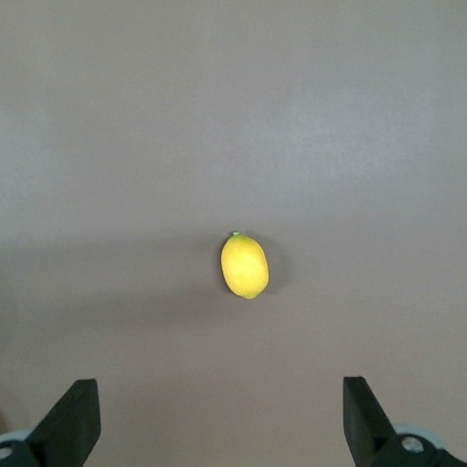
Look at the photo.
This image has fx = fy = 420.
The photo places the lemon @ (243, 258) at a depth of 556 mm.
The off-center distance of the lemon @ (243, 258) from the gripper centerline is 6 mm right.
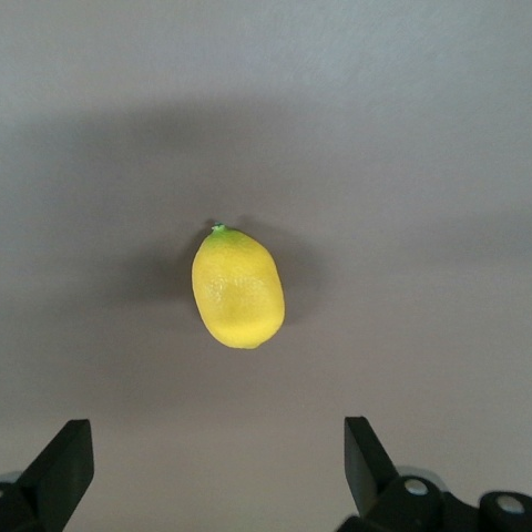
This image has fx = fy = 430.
The photo places the lemon @ (238, 294) at a depth of 290 mm.
The off-center distance of the lemon @ (238, 294) from the gripper centerline is 6 mm right.
